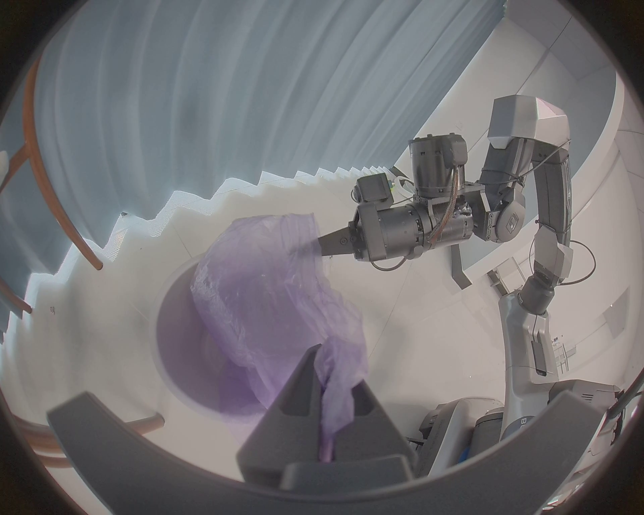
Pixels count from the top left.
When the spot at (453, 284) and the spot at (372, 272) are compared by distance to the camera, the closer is the spot at (372, 272).
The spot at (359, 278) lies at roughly 69.4 cm from the camera.
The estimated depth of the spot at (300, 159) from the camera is 77.2 cm.
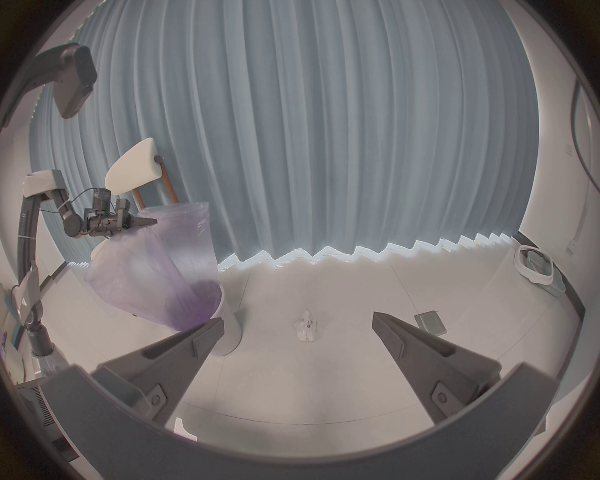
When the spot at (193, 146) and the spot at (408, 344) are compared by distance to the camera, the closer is the spot at (408, 344).
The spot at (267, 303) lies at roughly 71.8 cm from the camera.
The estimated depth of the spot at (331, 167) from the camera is 68.4 cm.
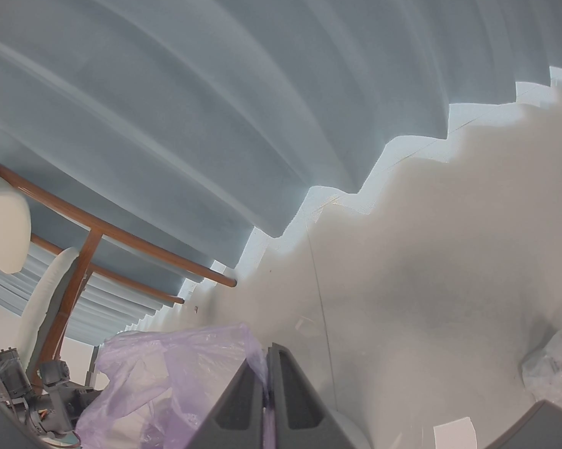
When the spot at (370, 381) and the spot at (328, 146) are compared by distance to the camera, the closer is the spot at (370, 381).
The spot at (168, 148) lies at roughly 29.8 cm from the camera.
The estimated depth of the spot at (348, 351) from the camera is 27.1 cm.
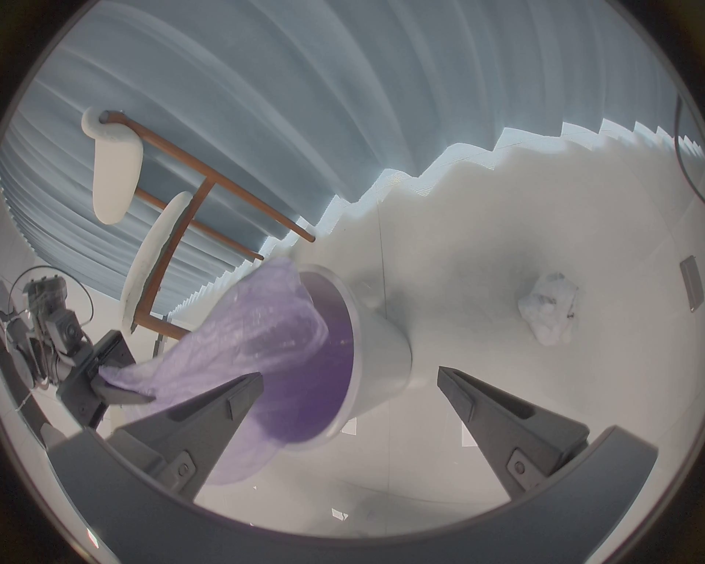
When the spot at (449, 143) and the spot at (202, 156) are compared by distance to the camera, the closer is the spot at (202, 156).
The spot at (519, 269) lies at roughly 29.5 cm from the camera.
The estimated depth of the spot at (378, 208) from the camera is 57.5 cm.
